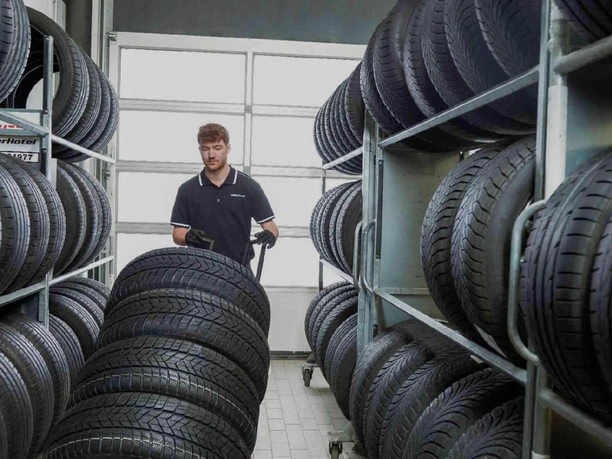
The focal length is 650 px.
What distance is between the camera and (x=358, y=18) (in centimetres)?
672

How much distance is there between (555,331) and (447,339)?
1594 mm

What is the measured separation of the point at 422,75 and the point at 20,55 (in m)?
1.85

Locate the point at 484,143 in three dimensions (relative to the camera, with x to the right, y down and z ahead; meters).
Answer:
(0.84, -0.40, 3.06)

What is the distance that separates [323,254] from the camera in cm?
526

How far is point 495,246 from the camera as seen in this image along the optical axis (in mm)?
1847

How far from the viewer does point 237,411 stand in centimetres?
250

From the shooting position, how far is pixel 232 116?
6.71m

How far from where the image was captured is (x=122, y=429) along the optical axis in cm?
214

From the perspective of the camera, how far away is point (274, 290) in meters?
6.72

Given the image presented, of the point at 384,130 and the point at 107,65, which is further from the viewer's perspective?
the point at 107,65

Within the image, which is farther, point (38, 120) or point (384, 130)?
point (38, 120)

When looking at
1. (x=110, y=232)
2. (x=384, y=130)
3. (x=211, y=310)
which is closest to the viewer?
(x=211, y=310)

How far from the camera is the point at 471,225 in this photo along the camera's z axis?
190 centimetres

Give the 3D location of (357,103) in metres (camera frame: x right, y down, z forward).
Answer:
(0.32, -0.78, 4.05)

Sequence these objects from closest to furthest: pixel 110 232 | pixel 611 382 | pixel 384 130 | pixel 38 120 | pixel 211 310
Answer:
pixel 611 382
pixel 211 310
pixel 384 130
pixel 38 120
pixel 110 232

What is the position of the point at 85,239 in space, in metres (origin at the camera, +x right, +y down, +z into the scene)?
(-1.56, 0.07, 4.57)

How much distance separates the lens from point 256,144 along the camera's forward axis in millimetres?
6751

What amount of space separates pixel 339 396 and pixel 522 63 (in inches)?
101

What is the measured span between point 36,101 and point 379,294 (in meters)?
3.77

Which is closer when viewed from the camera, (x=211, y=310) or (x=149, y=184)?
(x=211, y=310)

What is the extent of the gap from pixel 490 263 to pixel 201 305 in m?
1.31

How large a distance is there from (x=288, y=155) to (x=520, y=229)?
5.29 metres
